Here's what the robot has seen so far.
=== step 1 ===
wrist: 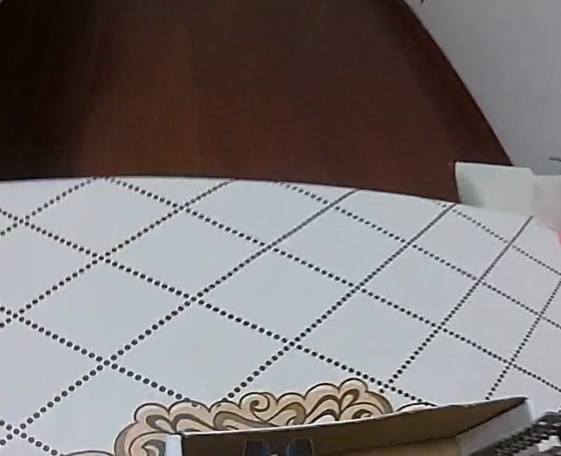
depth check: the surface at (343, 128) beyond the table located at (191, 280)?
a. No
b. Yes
b

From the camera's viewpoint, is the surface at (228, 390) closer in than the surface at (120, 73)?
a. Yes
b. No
a

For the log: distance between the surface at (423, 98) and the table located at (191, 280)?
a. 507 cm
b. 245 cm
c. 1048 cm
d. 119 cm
d

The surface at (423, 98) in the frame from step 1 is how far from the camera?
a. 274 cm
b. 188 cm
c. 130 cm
c

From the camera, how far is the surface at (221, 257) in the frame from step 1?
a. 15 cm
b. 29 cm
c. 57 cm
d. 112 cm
b

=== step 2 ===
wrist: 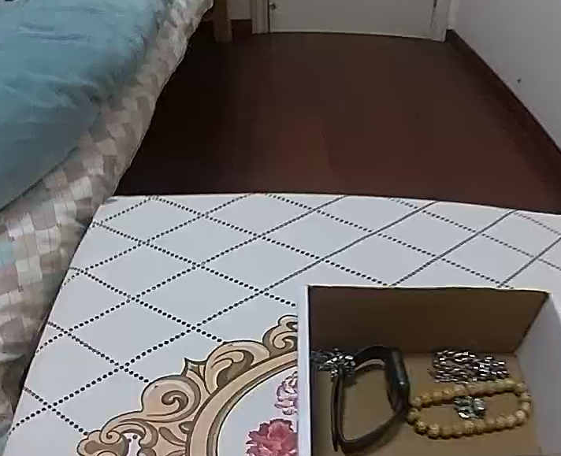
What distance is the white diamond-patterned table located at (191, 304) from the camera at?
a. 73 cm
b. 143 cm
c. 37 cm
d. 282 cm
c

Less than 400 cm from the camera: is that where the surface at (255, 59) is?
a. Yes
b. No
a

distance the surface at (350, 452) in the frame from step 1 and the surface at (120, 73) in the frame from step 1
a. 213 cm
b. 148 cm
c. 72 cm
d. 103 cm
d

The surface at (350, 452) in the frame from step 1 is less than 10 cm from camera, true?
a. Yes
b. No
b

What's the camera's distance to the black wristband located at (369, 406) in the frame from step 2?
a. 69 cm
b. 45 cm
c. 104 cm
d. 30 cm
d

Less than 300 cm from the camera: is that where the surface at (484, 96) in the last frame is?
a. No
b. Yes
b

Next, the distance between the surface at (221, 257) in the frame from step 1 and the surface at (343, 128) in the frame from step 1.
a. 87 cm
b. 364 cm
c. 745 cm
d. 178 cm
a

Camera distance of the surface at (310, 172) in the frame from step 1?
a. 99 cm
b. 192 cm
a

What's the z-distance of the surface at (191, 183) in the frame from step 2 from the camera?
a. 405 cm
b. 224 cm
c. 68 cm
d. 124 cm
d

